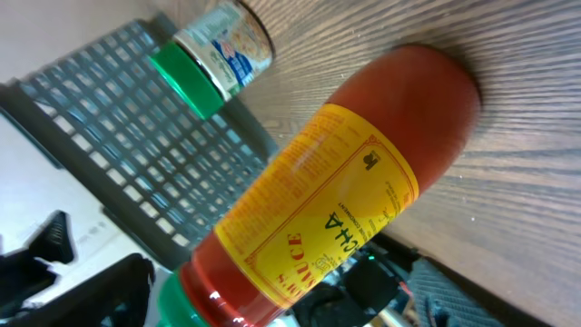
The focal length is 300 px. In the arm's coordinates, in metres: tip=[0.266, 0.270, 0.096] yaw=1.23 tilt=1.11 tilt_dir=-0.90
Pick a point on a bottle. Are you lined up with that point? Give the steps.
Bottle: pixel (379, 142)
Going straight down, the gripper lands at: (406, 153)
Gap right in the image ≈ -0.009 m
Gap up in the image ≈ 0.000 m
Image right, in the arm's axes = (cos(yaw), sin(yaw)) = (cos(1.23), sin(1.23)) = (0.334, 0.942)
Image up, in the arm's axes = (-sin(yaw), cos(yaw)) = (-0.942, 0.334)
Move = gap right × image right + gap up × image up = -0.009 × (0.334, 0.942) + 0.000 × (-0.942, 0.334) = (-0.003, -0.008) m
New position = tip + move = (0.266, 0.270) + (-0.003, -0.008) = (0.263, 0.262) m
Length of the move = √((-0.003)² + (-0.008)²) = 0.009 m
Lined up (within 0.02 m)? 0.009 < 0.02, so yes
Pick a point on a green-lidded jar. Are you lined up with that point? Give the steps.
Green-lidded jar: pixel (216, 54)
Going straight down, the gripper lands at: (406, 153)
Gap right in the image ≈ -0.146 m
Gap up in the image ≈ -0.093 m, ignoring height (the point only appears above the landing spot because of the viewpoint)
Image right, in the arm's axes = (cos(yaw), sin(yaw)) = (cos(1.23), sin(1.23)) = (0.334, 0.942)
Image up, in the arm's axes = (-sin(yaw), cos(yaw)) = (-0.942, 0.334)
Move = gap right × image right + gap up × image up = -0.146 × (0.334, 0.942) + (-0.093) × (-0.942, 0.334) = (0.039, -0.169) m
New position = tip + move = (0.266, 0.270) + (0.039, -0.169) = (0.305, 0.101) m
Length of the move = √(0.039² + (-0.169)²) = 0.173 m
Lined up (within 0.02 m)? 0.173 ≥ 0.02, so no
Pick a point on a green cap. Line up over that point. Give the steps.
Green cap: pixel (178, 67)
Going straight down, the gripper lands at: (406, 153)
Gap right in the image ≈ -0.155 m
Gap up in the image ≈ -0.090 m, ignoring height (the point only appears above the landing spot because of the viewpoint)
Image right, in the arm's axes = (cos(yaw), sin(yaw)) = (cos(1.23), sin(1.23)) = (0.334, 0.942)
Image up, in the arm's axes = (-sin(yaw), cos(yaw)) = (-0.942, 0.334)
Move = gap right × image right + gap up × image up = -0.155 × (0.334, 0.942) + (-0.090) × (-0.942, 0.334) = (0.033, -0.176) m
New position = tip + move = (0.266, 0.270) + (0.033, -0.176) = (0.299, 0.094) m
Length of the move = √(0.033² + (-0.176)²) = 0.179 m
Lined up to begin with (within 0.02 m)? 0.179 ≥ 0.02, so no
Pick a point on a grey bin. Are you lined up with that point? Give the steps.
Grey bin: pixel (166, 164)
Going straight down, the gripper lands at: (406, 153)
Gap right in the image ≈ -0.238 m
Gap up in the image ≈ -0.368 m
Image right, in the arm's axes = (cos(yaw), sin(yaw)) = (cos(1.23), sin(1.23)) = (0.334, 0.942)
Image up, in the arm's axes = (-sin(yaw), cos(yaw)) = (-0.942, 0.334)
Move = gap right × image right + gap up × image up = -0.238 × (0.334, 0.942) + (-0.368) × (-0.942, 0.334) = (0.267, -0.347) m
New position = tip + move = (0.266, 0.270) + (0.267, -0.347) = (0.533, -0.077) m
Length of the move = √(0.267² + (-0.347)²) = 0.438 m
Lined up (within 0.02 m)? 0.438 ≥ 0.02, so no
